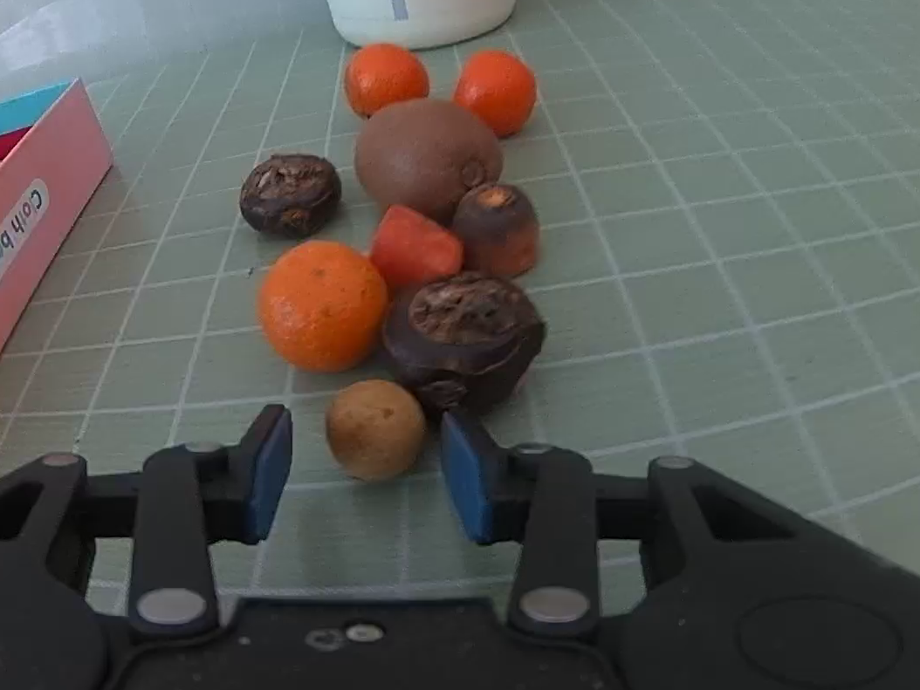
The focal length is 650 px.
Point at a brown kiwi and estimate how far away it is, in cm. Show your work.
Pixel: (422, 152)
Endpoints: (374, 199), (473, 114)
Size in pixels = √((473 − 374)² + (199 − 114)²) = 130 px
True size ≈ 4.8 cm
Depth = focal length × true size / size in pixels = 650 × 4.8 / 130 = 24.0 cm
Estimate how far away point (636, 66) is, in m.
0.32
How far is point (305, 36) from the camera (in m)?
0.47
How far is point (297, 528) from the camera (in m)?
0.16
